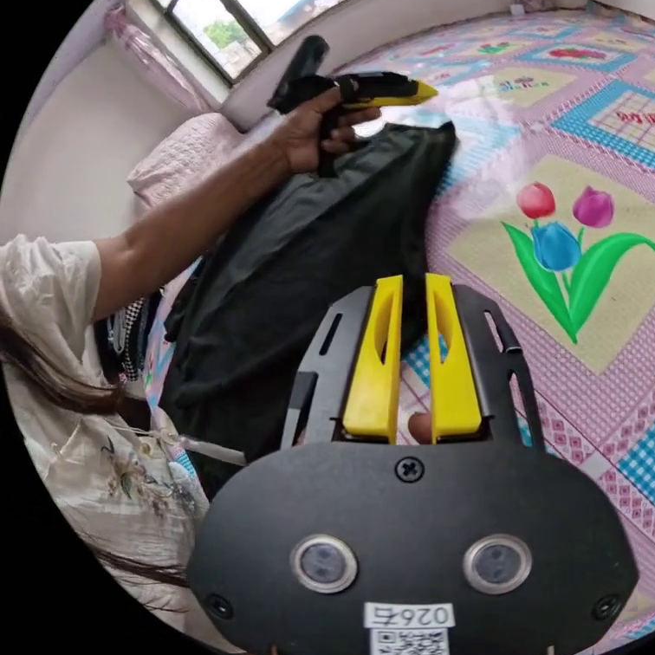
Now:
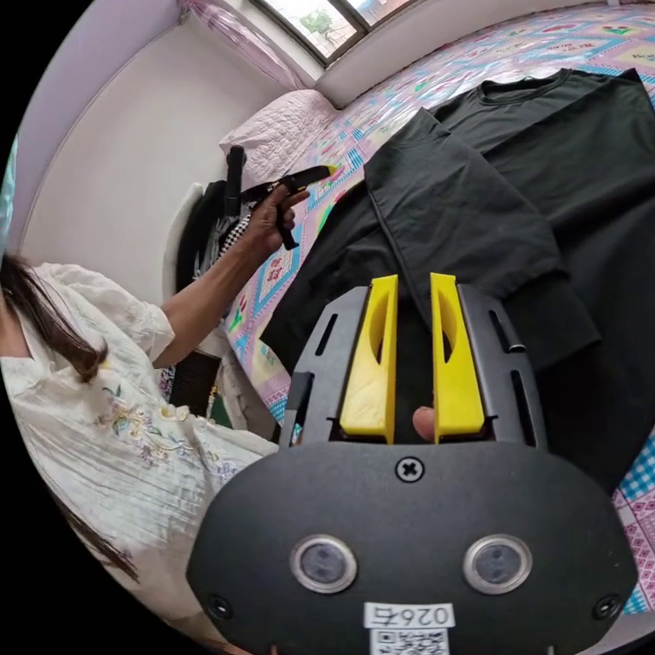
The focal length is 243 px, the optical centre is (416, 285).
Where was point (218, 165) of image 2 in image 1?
[126, 205]
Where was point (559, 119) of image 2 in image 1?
[334, 215]
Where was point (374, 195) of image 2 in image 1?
[214, 284]
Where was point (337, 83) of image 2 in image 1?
[241, 105]
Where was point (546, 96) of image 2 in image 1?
[350, 170]
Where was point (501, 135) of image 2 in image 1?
[292, 232]
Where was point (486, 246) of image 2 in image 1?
[246, 373]
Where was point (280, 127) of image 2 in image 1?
[183, 158]
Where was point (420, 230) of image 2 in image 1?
[225, 340]
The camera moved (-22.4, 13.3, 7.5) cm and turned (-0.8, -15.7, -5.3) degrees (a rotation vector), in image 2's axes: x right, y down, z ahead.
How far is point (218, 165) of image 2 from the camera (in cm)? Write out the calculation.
Same point in image 1: (126, 205)
Lens distortion: too large to triangulate
Depth by eye: about 175.0 cm
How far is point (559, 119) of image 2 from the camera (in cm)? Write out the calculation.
Same point in image 1: (334, 215)
Lens distortion: too large to triangulate
Depth by eye: about 27.4 cm
